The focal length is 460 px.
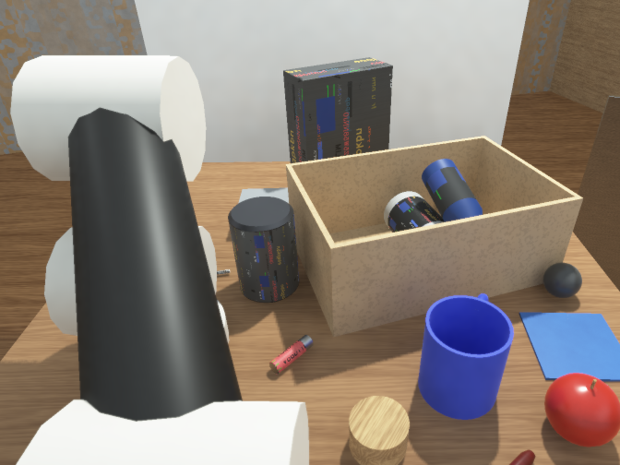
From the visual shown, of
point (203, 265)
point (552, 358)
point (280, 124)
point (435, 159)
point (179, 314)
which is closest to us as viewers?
point (179, 314)

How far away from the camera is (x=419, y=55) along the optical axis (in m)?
0.883

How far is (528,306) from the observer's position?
0.524 meters

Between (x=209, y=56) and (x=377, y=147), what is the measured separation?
0.403 meters

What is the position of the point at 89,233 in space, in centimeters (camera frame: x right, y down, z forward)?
(-13.4, 0.1, 29.1)

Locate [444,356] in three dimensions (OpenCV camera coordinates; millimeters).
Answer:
(114, 105, 378)

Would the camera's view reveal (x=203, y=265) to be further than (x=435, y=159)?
No

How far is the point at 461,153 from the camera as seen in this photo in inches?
25.82

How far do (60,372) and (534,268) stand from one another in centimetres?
53.8

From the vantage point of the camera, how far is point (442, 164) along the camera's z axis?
567mm

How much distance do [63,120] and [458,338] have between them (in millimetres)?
397

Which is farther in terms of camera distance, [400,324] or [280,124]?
[280,124]

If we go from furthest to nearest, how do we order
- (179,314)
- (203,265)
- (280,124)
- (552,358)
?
(280,124) > (552,358) > (203,265) > (179,314)

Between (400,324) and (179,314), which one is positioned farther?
(400,324)

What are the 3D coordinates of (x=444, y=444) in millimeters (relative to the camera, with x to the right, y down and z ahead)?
(117, 185, 391)

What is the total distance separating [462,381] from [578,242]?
1.214ft

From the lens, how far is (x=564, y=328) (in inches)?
19.19

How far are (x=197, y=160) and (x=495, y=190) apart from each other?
0.428 m

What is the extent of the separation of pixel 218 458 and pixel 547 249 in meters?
0.465

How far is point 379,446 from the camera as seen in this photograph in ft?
1.187

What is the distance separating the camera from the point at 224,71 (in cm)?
92.3

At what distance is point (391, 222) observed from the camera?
0.621 metres

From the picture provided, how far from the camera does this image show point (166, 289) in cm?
26.5
